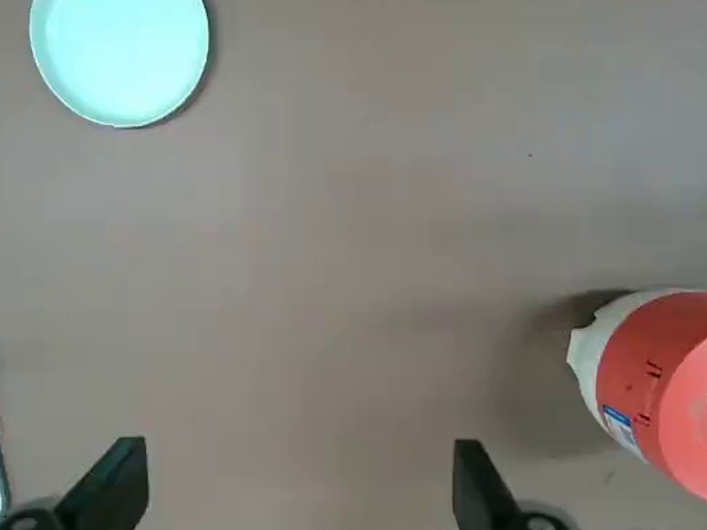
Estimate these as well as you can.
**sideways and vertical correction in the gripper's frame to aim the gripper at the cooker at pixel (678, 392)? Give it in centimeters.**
right by 28.6; down by 7.5

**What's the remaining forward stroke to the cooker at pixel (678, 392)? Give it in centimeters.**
26.0

